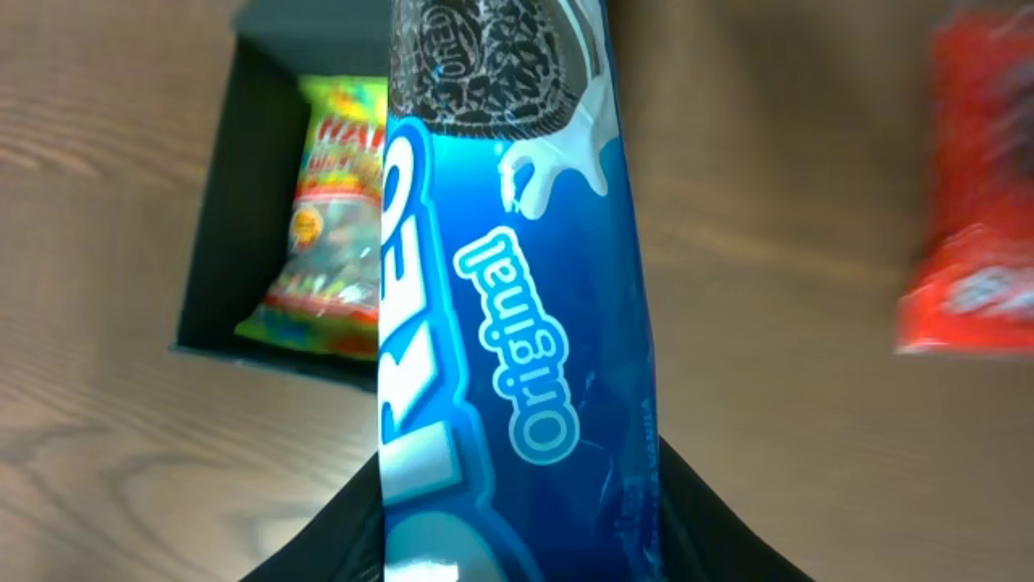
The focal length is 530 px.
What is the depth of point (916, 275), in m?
0.271
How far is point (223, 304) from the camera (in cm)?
29.1
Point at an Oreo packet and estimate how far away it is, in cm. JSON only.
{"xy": [514, 372], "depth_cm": 7.1}
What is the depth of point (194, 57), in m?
0.389
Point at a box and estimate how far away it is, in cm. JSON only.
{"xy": [302, 37], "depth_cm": 27.6}
